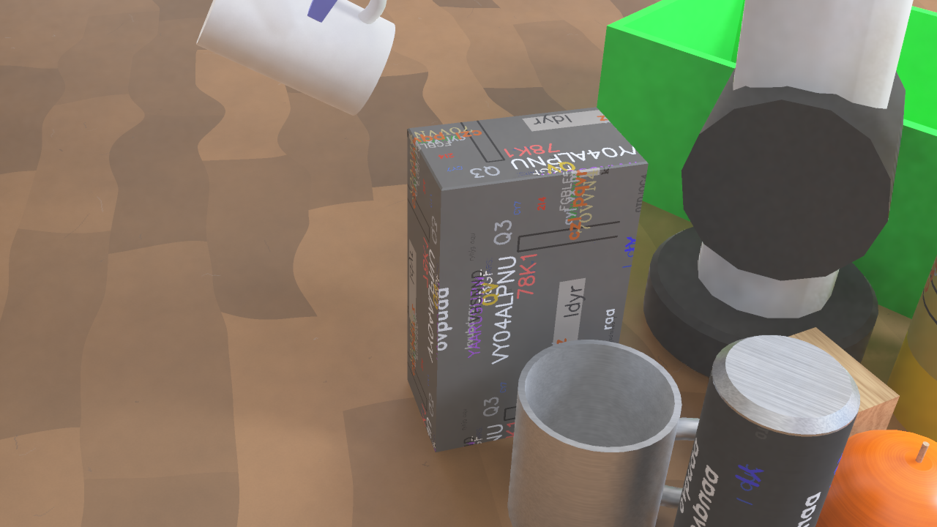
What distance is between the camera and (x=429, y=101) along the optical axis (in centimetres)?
82.6

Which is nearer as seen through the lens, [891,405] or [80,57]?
[891,405]

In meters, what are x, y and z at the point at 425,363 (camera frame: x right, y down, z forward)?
(-0.022, 0.050, 0.485)

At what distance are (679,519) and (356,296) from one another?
269 mm

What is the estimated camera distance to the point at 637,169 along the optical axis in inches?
16.88

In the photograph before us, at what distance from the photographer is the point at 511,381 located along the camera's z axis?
18.96 inches

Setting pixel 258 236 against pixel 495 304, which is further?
pixel 258 236

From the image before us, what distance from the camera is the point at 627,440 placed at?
47.5cm

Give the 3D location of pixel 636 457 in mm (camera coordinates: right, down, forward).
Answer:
(70, 81, 400)

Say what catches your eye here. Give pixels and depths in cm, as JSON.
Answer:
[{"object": "mug", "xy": [597, 413], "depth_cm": 47.6}]

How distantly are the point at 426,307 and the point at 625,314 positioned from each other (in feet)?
0.578

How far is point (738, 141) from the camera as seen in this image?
0.474 m

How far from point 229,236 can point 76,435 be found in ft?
0.625

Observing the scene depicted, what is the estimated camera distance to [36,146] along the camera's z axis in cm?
73.9

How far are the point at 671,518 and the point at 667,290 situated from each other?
14.2 cm

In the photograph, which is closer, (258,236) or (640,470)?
(640,470)

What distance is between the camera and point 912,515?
39.1cm

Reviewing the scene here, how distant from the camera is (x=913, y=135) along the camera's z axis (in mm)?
552
